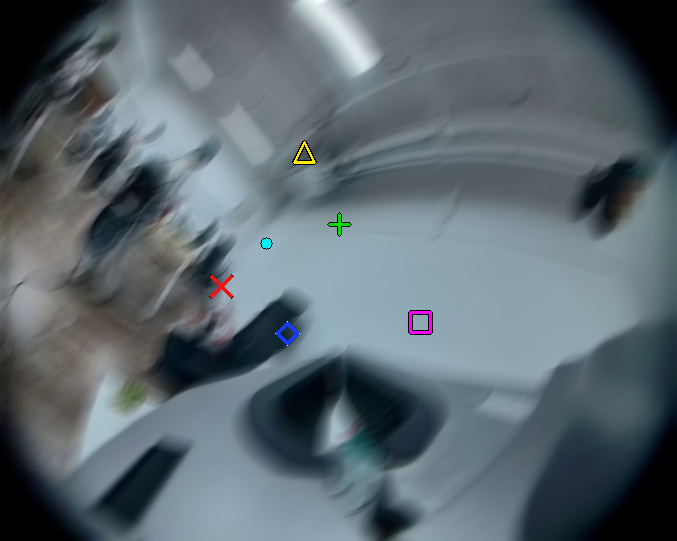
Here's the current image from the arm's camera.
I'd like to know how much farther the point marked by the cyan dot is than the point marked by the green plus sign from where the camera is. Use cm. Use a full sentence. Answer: Behind the point marked by the green plus sign, at a greater camera distance, sits the point marked by the cyan dot, by 115 cm.
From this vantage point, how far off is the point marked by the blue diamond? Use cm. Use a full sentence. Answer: The point marked by the blue diamond appears at a camera distance of 99 cm.
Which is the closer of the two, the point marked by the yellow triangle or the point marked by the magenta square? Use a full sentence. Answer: Of the point marked by the magenta square and the point marked by the yellow triangle, the one nearer the lens is the point marked by the magenta square.
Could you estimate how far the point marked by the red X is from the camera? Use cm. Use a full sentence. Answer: Measured from the camera, the point marked by the red X is 311 cm away.
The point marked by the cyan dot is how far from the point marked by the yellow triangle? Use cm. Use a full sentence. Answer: The actual distance between the point marked by the yellow triangle and the point marked by the cyan dot is close to 185 cm.
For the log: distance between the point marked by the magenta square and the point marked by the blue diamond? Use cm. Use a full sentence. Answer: The actual distance between the point marked by the magenta square and the point marked by the blue diamond is close to 81 cm.
